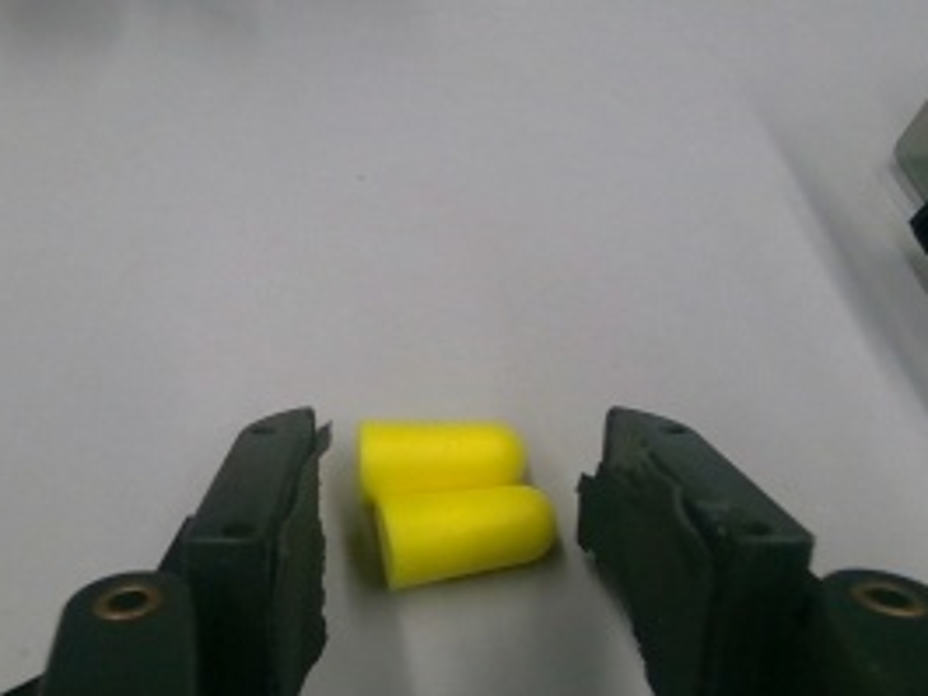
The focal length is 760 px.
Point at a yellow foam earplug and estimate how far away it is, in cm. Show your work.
Pixel: (460, 533)
Opposite edges: (459, 489), (474, 572)
Span in the image = √((474 - 459)² + (572 - 489)²) = 84 px
Physical span ≈ 1.1 cm
Depth = focal length · physical span / span in the image = 760 · 1.1 / 84 = 10.0 cm
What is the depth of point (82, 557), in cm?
10.8
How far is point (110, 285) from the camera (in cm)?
13.5
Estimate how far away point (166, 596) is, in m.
0.063
